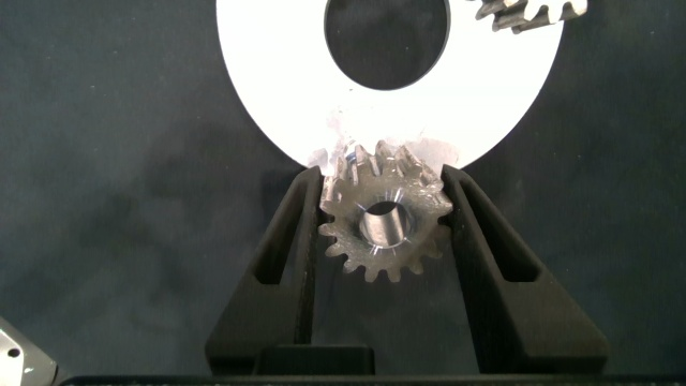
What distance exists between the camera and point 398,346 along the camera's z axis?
0.20 meters

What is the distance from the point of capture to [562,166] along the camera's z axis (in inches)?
6.26

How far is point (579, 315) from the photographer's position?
6.8cm

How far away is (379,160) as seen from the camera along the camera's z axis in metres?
0.10

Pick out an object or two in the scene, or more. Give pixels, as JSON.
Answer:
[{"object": "small silvery gear", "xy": [383, 223]}]

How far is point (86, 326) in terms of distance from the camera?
0.21m

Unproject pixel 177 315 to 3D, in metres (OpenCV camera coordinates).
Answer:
(-0.100, 0.072, 0.204)

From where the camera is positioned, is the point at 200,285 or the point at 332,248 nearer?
the point at 332,248

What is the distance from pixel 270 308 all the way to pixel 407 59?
0.12 meters

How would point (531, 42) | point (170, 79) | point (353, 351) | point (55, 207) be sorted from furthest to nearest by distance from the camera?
point (55, 207) > point (170, 79) > point (531, 42) > point (353, 351)

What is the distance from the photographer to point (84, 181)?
17.8 cm

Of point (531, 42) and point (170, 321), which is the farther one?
point (170, 321)

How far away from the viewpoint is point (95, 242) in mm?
190

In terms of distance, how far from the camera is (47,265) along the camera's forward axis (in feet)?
0.65

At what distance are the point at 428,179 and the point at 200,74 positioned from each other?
115 millimetres

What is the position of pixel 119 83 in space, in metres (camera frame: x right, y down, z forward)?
(-0.105, -0.051, 0.159)

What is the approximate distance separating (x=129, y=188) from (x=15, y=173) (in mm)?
60

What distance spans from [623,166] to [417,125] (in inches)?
3.82
